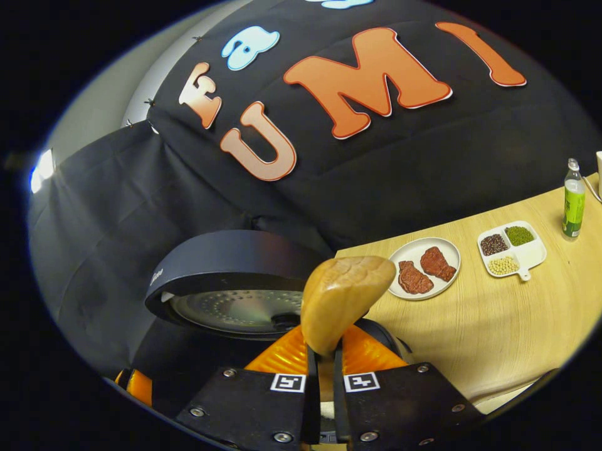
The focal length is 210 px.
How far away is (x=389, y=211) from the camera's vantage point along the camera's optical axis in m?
0.605

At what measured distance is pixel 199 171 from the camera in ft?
2.825

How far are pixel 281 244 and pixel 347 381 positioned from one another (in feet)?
0.326

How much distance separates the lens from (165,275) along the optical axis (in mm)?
113

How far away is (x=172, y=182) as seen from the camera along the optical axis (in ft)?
2.806

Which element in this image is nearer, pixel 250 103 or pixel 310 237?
pixel 250 103

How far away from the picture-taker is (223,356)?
70.5cm

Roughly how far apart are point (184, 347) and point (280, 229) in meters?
0.783

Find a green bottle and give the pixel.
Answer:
(573, 200)

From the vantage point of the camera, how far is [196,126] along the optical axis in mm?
724

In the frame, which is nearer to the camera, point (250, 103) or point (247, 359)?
point (250, 103)

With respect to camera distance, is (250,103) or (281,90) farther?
(250,103)

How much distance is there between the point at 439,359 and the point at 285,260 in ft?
1.223

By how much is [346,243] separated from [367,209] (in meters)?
0.208

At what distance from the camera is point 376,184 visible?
1.852ft

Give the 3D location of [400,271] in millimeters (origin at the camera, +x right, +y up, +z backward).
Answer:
(261, -139, -475)

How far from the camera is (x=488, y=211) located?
1.344 ft

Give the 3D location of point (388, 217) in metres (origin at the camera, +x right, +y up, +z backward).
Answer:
(0.288, 0.031, -0.623)

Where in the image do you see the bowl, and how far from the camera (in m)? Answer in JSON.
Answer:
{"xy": [342, 294], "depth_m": 0.076}
